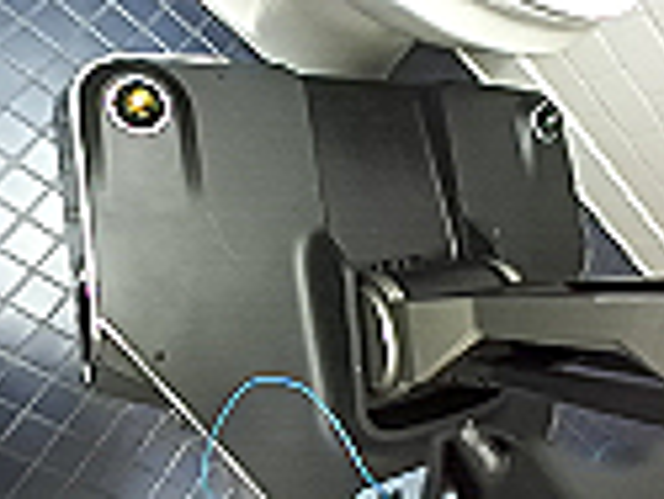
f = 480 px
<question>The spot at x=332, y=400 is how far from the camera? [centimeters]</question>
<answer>48.2</answer>
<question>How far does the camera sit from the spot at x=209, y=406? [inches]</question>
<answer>17.4</answer>
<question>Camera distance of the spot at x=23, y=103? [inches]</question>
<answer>26.7</answer>
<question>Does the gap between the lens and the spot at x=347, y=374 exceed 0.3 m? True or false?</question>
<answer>true</answer>
